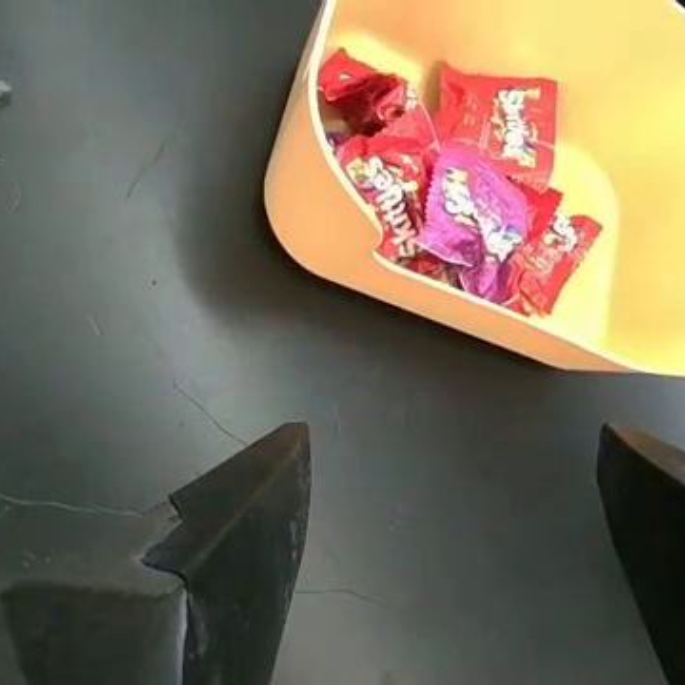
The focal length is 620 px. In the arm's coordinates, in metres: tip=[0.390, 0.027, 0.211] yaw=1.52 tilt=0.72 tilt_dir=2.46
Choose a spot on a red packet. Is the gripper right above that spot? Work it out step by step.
Red packet: pixel (497, 107)
Spot straight below the gripper: (212, 465)
Gap right in the picture ~ 0.140 m
Gap up in the picture ~ 0.203 m
Picture right, in the arm's axes = (cos(yaw), sin(yaw)) = (cos(1.52), sin(1.52)) = (0.051, 0.999)
Picture up, in the arm's axes = (-sin(yaw), cos(yaw)) = (-0.999, 0.051)
Move = gap right * picture right + gap up * picture up = 0.140 * (0.051, 0.999) + 0.203 * (-0.999, 0.051) = (-0.196, 0.150) m
Target = tip + move = (0.390, 0.027) + (-0.196, 0.150) = (0.194, 0.177) m
Length of the move = sqrt((-0.196)**2 + 0.150**2) = 0.247 m
Lined up (within 0.02 m)? 0.247 >= 0.02, so no
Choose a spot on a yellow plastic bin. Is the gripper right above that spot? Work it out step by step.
Yellow plastic bin: pixel (672, 153)
Spot straight below the gripper: (212, 465)
Gap right in the picture ~ 0.263 m
Gap up in the picture ~ 0.197 m
Picture right, in the arm's axes = (cos(yaw), sin(yaw)) = (cos(1.52), sin(1.52)) = (0.051, 0.999)
Picture up, in the arm's axes = (-sin(yaw), cos(yaw)) = (-0.999, 0.051)
Move = gap right * picture right + gap up * picture up = 0.263 * (0.051, 0.999) + 0.197 * (-0.999, 0.051) = (-0.183, 0.273) m
Target = tip + move = (0.390, 0.027) + (-0.183, 0.273) = (0.207, 0.300) m
Length of the move = sqrt((-0.183)**2 + 0.273**2) = 0.329 m
Lined up (within 0.02 m)? 0.329 >= 0.02, so no
